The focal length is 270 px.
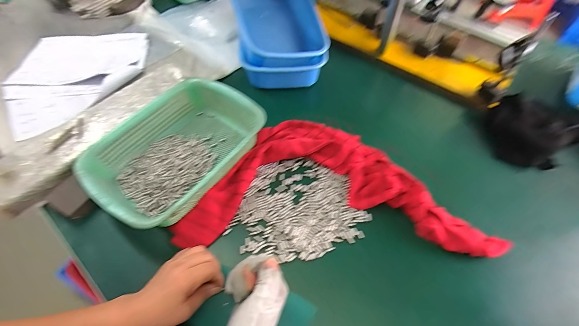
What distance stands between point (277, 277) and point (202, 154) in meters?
0.327

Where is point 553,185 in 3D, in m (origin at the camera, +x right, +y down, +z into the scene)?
(0.512, 0.044, 0.533)

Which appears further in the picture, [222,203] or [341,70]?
[341,70]

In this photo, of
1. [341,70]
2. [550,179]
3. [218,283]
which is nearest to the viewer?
[218,283]

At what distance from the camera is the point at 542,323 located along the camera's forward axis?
16.19 inches

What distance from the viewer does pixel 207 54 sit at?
0.786 m

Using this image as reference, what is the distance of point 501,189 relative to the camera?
1.754ft

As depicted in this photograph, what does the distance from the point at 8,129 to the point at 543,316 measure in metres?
1.036

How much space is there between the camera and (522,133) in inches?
22.22

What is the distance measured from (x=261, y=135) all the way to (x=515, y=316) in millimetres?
519

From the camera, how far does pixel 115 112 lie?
56.6cm

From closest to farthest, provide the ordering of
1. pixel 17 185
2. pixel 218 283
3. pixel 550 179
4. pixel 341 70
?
pixel 218 283
pixel 17 185
pixel 550 179
pixel 341 70

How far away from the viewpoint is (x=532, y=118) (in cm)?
57.6

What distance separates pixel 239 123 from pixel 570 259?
630 millimetres

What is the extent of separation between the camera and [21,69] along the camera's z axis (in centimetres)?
65.0

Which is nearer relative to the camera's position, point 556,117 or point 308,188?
point 308,188

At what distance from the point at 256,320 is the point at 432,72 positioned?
725mm

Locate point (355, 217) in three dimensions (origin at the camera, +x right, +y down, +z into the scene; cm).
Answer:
(11.8, 9.7, 49.0)

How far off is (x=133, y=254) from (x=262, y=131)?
31.8 cm

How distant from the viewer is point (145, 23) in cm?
80.8

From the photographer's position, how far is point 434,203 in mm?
485

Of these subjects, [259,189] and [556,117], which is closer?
[259,189]

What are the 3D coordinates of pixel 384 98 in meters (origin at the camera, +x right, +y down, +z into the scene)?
(0.277, -0.188, 0.796)
